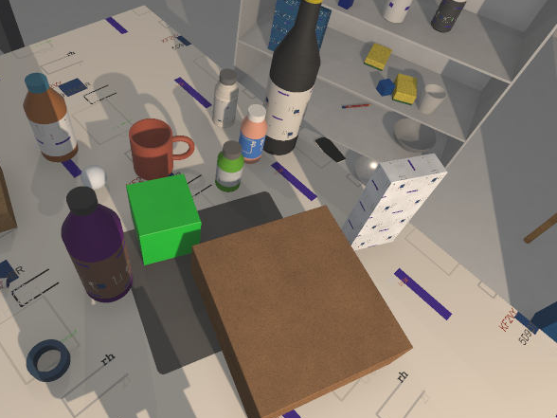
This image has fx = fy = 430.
Q1. what is distance of the bottle @ (x=97, y=246) to the camera
[cm] A rough figure will do. Don't use digits.
A1. Forty-seven centimetres.

Q2. what is distance of the point at (x=294, y=231) to the camera
[cm] A rough figure will do. Don't use digits.
A2. Sixty-two centimetres.

Q3. what is distance of the box @ (x=391, y=199) to the camera
[cm] A rough figure will do. Don't use digits.
A3. Sixty centimetres.

